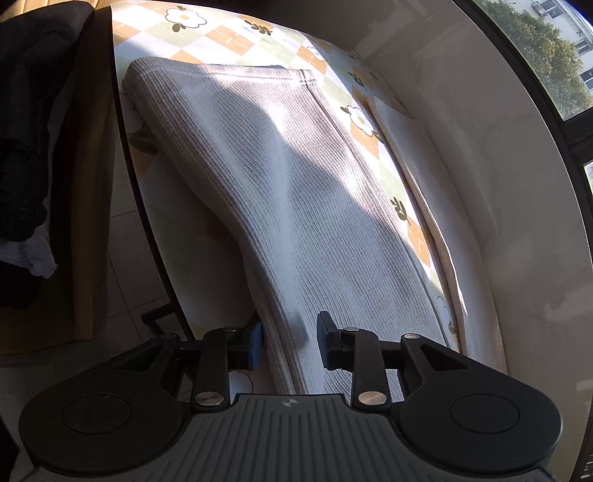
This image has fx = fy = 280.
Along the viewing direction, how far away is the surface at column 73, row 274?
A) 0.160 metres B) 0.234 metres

B) 0.234 metres

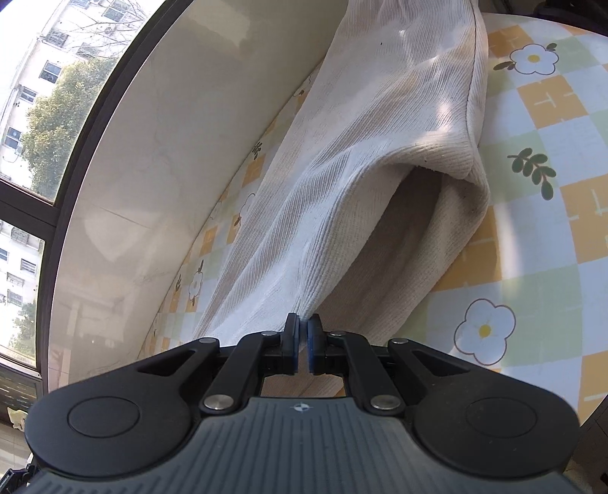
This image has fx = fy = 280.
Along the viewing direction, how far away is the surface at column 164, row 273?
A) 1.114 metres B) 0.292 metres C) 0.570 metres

C) 0.570 metres

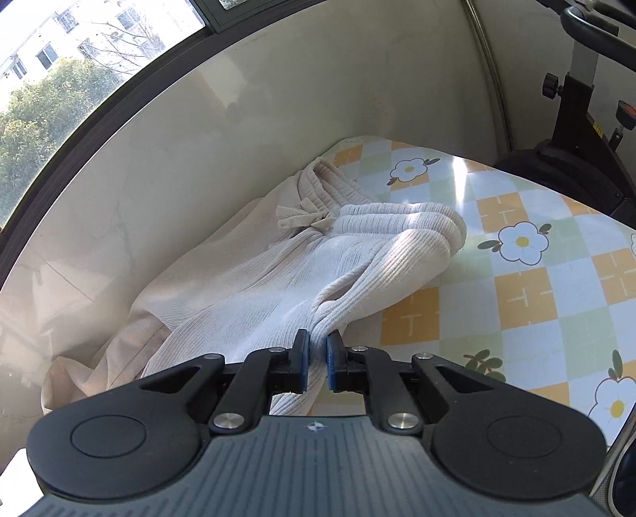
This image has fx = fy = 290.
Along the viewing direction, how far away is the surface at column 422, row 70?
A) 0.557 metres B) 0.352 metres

A) 0.557 metres

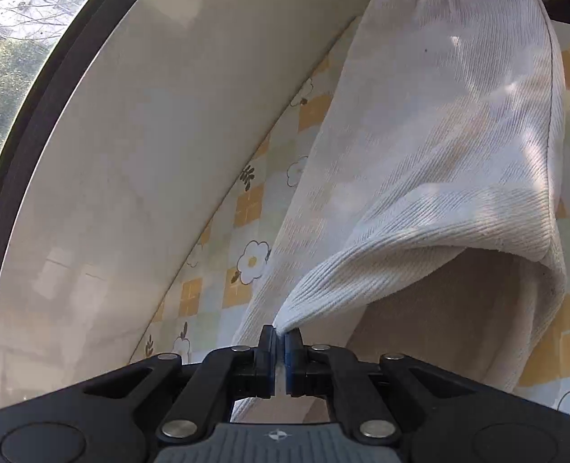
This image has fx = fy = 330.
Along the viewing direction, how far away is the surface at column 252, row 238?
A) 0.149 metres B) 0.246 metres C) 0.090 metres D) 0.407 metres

D) 0.407 metres

